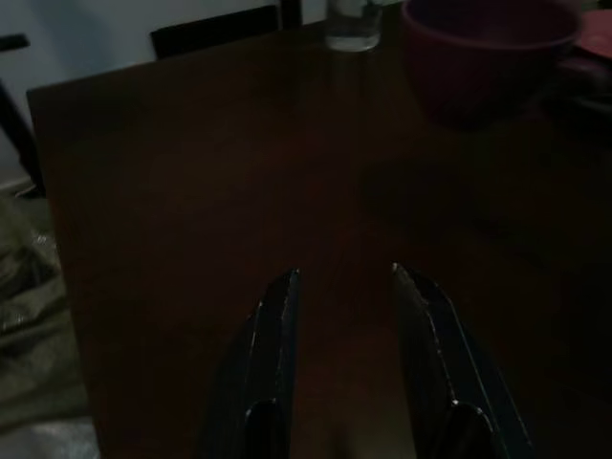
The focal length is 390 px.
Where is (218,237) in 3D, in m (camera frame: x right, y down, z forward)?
(-0.067, 0.007, 0.290)

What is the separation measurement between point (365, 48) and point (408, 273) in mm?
467

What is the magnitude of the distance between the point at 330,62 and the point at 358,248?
303 mm

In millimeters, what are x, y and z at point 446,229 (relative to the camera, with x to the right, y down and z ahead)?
(102, 1, 290)

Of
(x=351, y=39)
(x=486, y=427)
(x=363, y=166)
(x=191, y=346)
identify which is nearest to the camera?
(x=486, y=427)

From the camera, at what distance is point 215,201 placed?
31.6 cm

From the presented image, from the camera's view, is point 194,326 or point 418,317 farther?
point 194,326

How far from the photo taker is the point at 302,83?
451mm

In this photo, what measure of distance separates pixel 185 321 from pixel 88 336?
60 mm

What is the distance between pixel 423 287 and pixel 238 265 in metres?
0.196

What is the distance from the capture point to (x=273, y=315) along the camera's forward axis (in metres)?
0.084

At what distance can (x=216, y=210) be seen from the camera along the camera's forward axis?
0.309 m

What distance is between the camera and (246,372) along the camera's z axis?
0.070 meters

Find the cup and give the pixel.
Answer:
(488, 57)

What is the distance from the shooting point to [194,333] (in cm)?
23.6

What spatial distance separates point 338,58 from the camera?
49.0cm

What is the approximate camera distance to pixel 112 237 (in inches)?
11.61

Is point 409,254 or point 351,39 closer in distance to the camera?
point 409,254
